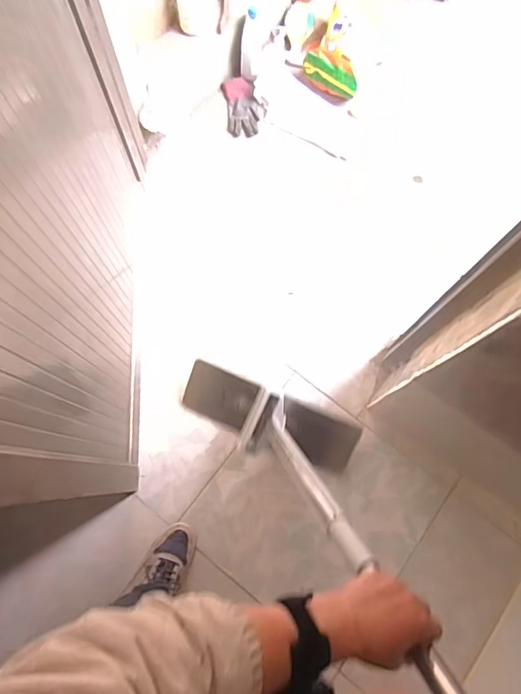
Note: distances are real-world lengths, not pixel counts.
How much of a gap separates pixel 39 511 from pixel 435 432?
0.99 meters

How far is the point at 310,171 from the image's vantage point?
148.1 cm

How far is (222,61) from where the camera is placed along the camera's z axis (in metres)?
1.43

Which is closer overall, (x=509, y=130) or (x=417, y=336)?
(x=417, y=336)

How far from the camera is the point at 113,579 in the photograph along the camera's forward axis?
3.604 feet

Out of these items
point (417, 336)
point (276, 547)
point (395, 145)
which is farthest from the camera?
point (395, 145)

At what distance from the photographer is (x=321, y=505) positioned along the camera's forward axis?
709mm

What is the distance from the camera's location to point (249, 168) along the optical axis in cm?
147.7

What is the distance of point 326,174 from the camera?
1.48 metres

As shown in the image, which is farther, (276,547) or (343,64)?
(343,64)

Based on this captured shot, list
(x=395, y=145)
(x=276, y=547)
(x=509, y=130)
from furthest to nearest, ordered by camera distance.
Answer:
(x=395, y=145)
(x=509, y=130)
(x=276, y=547)

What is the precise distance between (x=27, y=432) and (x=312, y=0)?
1.64 metres

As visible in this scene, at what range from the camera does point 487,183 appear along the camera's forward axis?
1.35 m

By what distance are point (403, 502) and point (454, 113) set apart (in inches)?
43.07

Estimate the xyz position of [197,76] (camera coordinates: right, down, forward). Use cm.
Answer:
(-18.3, -78.6, 139.6)

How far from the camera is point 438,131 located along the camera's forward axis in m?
1.41

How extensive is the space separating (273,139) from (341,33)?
363 millimetres

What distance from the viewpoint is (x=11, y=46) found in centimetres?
62.4

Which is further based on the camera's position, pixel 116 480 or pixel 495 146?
pixel 495 146

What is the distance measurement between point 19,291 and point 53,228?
0.548 ft

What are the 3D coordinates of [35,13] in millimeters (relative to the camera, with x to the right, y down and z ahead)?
(-321, -475, 686)

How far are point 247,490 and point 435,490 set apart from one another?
0.47 m

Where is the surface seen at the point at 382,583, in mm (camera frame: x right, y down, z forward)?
(115, 224, 455)
